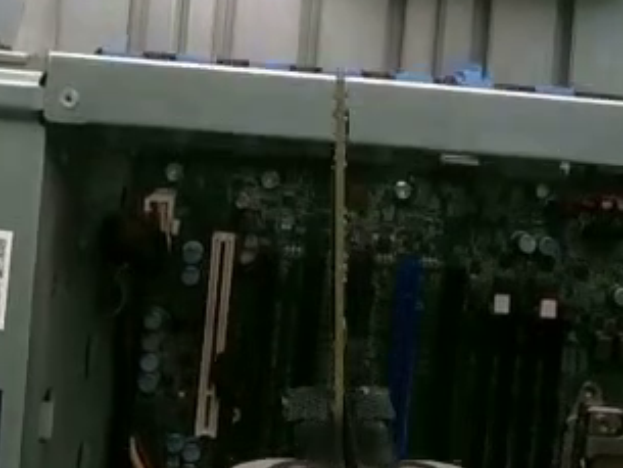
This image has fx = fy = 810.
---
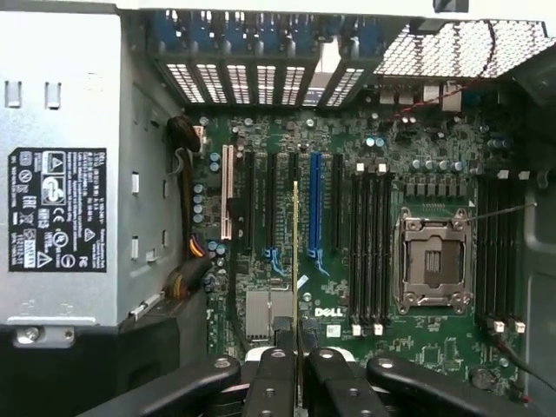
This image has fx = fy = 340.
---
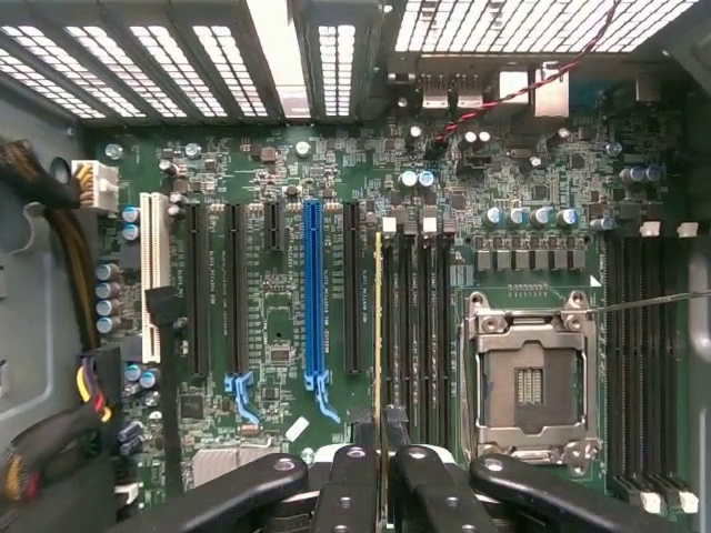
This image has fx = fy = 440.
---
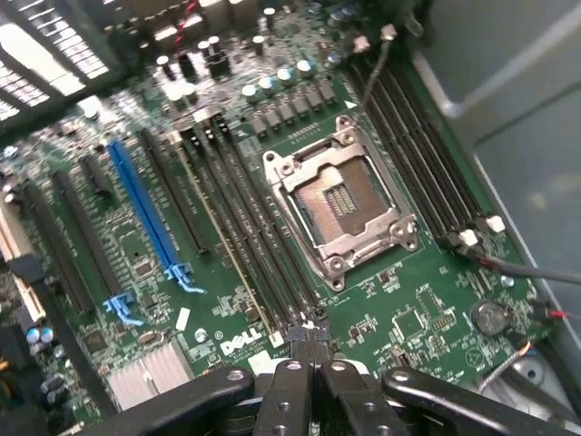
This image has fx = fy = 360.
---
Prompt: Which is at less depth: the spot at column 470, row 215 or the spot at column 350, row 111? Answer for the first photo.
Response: the spot at column 350, row 111

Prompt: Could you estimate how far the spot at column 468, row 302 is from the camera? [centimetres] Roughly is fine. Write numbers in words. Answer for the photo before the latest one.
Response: twenty-four centimetres

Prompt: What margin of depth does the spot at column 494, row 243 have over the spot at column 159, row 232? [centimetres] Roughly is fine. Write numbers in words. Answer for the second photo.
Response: eight centimetres

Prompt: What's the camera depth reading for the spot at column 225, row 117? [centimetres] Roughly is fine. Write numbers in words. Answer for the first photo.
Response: twenty centimetres

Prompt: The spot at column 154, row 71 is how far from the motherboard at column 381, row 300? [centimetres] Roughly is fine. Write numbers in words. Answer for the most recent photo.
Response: twenty-two centimetres

